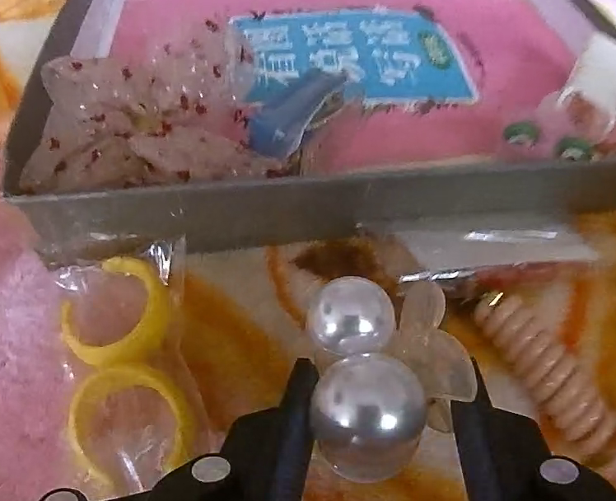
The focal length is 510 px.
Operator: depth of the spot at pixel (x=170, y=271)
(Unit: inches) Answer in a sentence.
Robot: The range from the camera to the spot at pixel (x=170, y=271) is 6.4 in.
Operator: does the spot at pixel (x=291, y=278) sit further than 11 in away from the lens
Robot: No.
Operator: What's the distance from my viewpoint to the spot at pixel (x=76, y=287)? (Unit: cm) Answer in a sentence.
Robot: Looking through the camera, the spot at pixel (x=76, y=287) is about 16.3 cm away.
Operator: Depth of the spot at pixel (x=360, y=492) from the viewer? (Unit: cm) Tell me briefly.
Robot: The spot at pixel (x=360, y=492) sits 13.4 cm from the camera.
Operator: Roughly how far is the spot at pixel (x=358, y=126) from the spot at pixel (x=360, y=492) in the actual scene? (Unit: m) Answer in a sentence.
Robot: In the real scene, the spot at pixel (x=358, y=126) and the spot at pixel (x=360, y=492) are separated by 0.150 m, point to point.
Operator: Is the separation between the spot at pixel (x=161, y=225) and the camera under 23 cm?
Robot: Yes.
